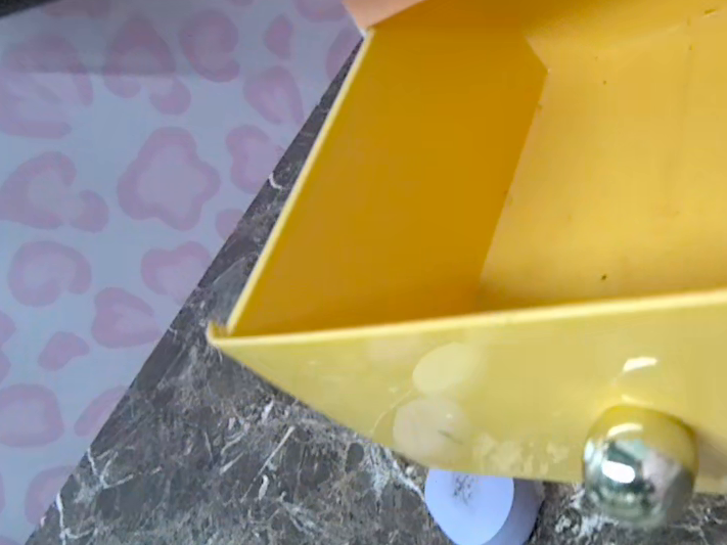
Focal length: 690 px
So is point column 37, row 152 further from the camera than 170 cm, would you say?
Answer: no
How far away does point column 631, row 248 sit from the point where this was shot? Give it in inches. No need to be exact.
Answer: 8
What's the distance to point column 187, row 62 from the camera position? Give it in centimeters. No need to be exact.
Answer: 75
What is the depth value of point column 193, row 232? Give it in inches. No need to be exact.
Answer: 30
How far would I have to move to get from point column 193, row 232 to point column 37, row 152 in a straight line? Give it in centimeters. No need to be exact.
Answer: 13
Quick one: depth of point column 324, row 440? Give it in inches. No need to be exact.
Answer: 18
